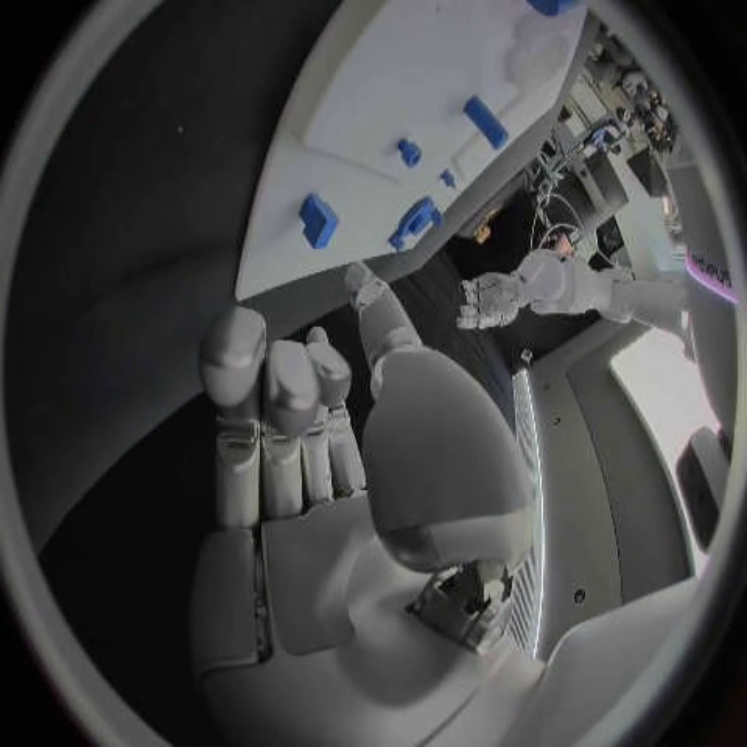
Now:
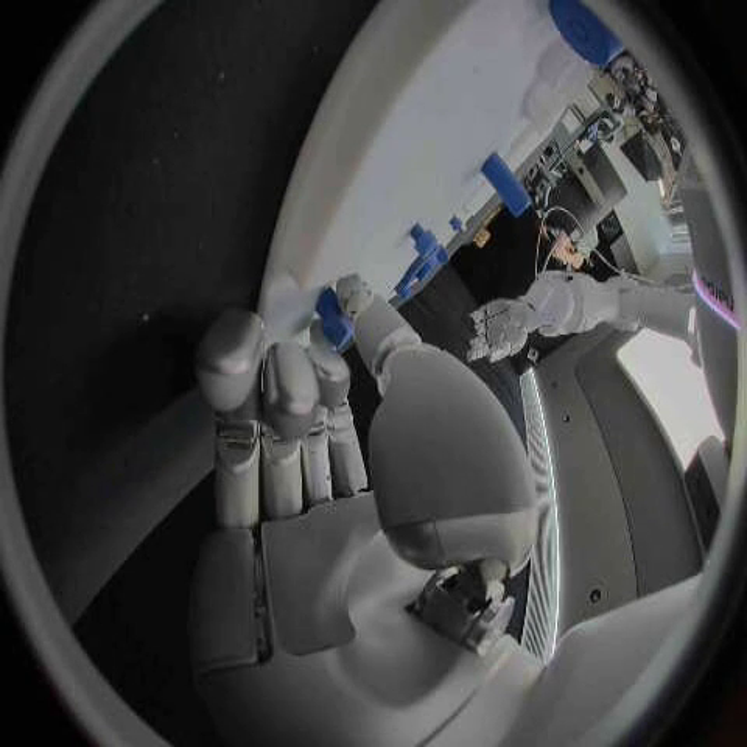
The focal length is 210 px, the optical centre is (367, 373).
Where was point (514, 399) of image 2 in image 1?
[506, 397]
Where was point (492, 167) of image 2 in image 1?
[475, 109]
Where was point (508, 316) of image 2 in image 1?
[499, 289]
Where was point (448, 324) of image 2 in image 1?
[444, 313]
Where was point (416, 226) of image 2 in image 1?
[403, 139]
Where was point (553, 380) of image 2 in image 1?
[545, 382]
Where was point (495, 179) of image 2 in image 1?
[479, 121]
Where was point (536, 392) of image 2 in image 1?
[528, 393]
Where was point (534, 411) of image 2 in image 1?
[525, 411]
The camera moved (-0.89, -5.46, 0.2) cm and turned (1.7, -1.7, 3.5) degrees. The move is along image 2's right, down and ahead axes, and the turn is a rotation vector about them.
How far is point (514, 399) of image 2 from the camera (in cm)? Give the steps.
In image 1: (506, 397)
Lens distortion: too large to triangulate
Depth by eye ≈ 213.0 cm
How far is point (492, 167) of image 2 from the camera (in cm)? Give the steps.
In image 1: (475, 109)
Lens distortion: too large to triangulate
Depth by eye ≈ 9.9 cm
